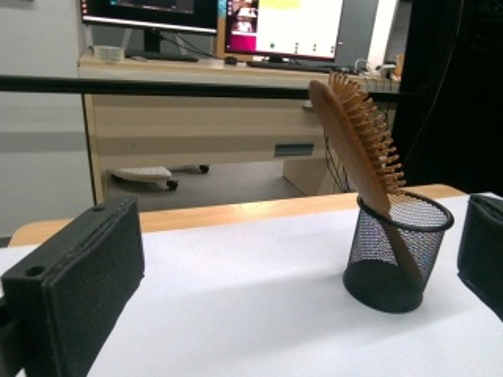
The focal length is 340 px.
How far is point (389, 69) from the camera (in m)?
1.75
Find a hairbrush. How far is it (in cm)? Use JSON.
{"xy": [345, 106], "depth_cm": 25.8}
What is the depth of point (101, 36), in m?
1.87
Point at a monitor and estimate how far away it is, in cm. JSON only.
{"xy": [277, 29], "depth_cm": 171.9}
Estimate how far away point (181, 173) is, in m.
2.23
